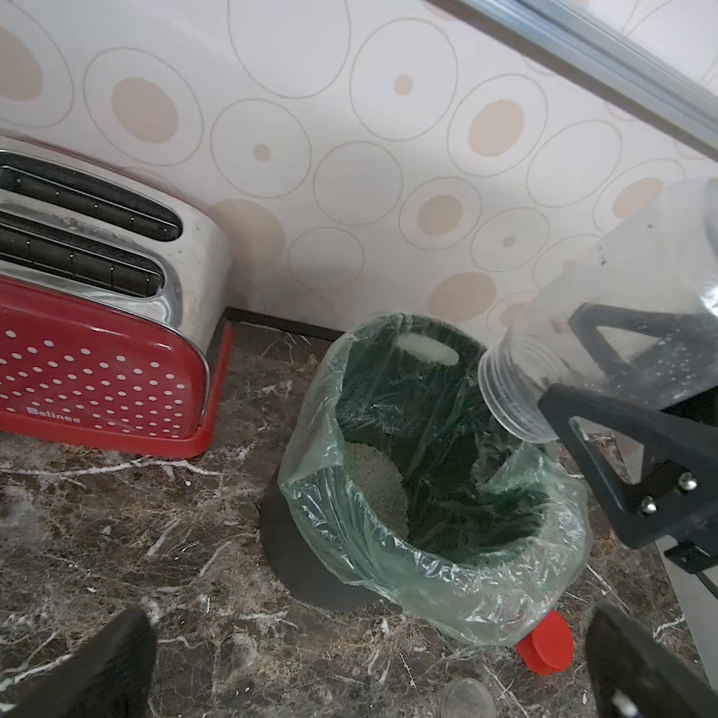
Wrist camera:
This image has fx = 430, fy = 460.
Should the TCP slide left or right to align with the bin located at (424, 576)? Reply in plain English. Right, I think.
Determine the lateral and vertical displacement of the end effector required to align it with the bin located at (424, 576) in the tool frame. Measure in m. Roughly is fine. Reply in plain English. It's 0.03 m right and 0.13 m down.
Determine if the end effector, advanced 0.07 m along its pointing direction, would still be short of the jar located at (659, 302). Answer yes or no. yes
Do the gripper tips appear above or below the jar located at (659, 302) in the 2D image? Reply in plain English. In the 2D image, the gripper tips are below the jar located at (659, 302).
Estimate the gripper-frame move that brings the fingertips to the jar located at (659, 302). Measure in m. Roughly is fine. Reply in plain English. You'd move 0.11 m right, 0.04 m up and 0.09 m forward.
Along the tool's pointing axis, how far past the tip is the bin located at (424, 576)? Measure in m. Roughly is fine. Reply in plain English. The bin located at (424, 576): 0.13 m.
